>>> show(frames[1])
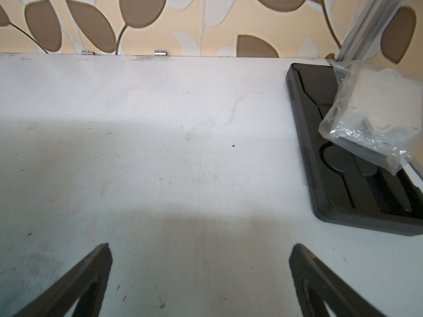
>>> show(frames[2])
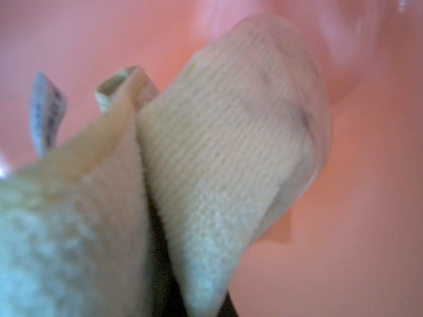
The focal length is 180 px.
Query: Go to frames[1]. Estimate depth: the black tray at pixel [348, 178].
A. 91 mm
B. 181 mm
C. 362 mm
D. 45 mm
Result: B
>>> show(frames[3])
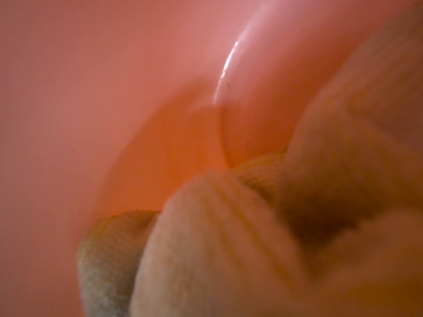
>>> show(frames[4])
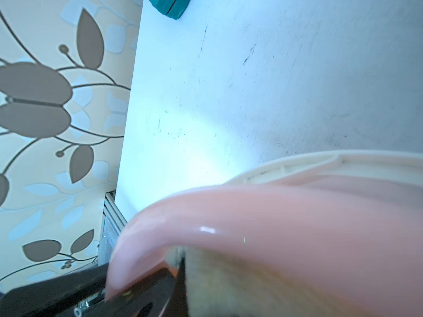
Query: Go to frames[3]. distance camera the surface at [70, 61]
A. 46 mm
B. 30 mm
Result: A
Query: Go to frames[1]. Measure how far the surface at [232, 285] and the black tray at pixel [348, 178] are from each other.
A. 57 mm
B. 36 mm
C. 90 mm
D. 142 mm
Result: D
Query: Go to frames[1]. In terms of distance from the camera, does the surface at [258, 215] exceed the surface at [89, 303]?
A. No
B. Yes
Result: B
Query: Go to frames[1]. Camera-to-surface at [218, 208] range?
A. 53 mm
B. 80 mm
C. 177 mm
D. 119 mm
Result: C
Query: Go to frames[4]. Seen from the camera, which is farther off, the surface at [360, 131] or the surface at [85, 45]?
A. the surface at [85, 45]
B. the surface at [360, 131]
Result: A
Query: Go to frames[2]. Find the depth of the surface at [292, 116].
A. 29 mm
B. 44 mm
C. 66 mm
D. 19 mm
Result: C
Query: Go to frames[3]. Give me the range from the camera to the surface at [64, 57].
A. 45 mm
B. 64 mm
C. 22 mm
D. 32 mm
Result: A
